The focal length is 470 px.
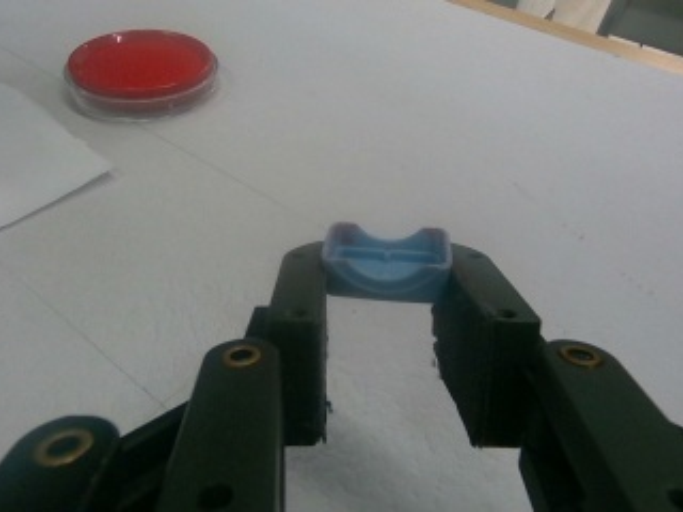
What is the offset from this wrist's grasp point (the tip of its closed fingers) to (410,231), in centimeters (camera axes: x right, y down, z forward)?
(2.1, -1.7, 8.7)

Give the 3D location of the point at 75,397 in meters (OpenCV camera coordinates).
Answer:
(-0.079, 0.042, 0.136)

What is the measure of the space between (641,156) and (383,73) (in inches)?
6.22

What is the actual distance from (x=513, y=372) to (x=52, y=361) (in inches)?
5.47

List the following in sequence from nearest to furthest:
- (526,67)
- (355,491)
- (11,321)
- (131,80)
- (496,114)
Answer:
(355,491) < (11,321) < (131,80) < (496,114) < (526,67)

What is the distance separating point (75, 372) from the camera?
0.466ft

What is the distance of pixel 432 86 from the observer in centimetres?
28.9

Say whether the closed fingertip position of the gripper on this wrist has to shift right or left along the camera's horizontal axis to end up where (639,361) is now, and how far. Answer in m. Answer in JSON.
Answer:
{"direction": "right", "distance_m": 0.097}

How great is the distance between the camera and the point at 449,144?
0.247 meters

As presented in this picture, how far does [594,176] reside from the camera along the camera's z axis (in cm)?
24.0

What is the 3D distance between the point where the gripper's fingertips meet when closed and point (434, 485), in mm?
62

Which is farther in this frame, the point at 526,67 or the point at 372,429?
the point at 526,67

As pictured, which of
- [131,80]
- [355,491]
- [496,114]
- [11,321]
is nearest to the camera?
[355,491]

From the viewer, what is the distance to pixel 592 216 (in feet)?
0.713

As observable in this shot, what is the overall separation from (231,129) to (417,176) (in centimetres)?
9.8

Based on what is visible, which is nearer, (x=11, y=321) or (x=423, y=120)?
(x=11, y=321)

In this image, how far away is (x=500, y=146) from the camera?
25.0 cm

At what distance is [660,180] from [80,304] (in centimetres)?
27.7

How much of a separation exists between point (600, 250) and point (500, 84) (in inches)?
5.76

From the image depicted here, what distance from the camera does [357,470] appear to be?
130 millimetres

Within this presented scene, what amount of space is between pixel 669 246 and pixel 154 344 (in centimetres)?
21.8

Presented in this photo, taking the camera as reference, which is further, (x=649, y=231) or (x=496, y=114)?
(x=496, y=114)

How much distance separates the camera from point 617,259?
0.199 m

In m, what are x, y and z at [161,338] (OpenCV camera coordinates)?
(-0.060, 0.027, 0.153)

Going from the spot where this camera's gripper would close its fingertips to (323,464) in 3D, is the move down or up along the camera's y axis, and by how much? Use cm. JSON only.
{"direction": "down", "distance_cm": 5.2}

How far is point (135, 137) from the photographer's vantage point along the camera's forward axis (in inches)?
8.92

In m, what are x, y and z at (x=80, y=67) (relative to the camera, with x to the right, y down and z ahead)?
(-0.137, -0.099, 0.241)
